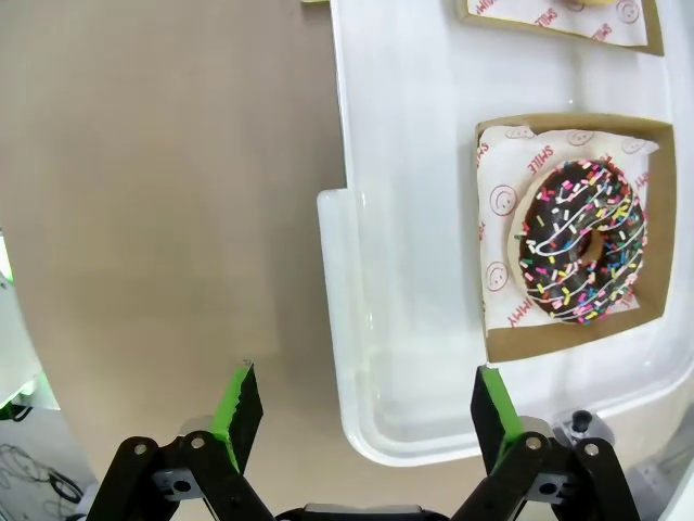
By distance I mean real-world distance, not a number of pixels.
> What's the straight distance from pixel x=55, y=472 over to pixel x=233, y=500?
88.4 in
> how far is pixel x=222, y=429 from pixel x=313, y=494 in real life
8.7 in
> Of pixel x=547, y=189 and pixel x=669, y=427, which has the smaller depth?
Pixel x=547, y=189
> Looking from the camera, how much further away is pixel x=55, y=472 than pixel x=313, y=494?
45.2 in
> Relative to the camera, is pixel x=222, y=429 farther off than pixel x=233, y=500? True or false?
True
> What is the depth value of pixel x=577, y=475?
3.3 in
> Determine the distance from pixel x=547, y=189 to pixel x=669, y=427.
13.2 in
